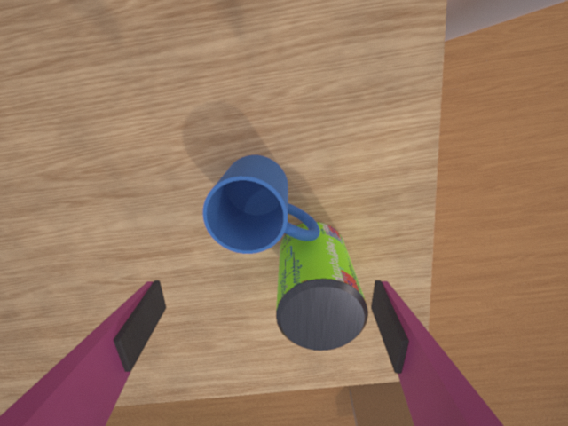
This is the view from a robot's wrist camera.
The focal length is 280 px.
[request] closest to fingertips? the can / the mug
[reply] can
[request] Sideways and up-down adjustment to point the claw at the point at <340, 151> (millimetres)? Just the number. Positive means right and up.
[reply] +60, +21
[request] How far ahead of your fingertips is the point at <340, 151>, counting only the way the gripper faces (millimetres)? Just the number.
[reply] 186
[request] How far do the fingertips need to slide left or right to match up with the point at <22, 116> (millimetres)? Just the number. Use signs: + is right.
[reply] -249
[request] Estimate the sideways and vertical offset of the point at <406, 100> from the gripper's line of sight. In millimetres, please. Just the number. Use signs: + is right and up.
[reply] +116, +67
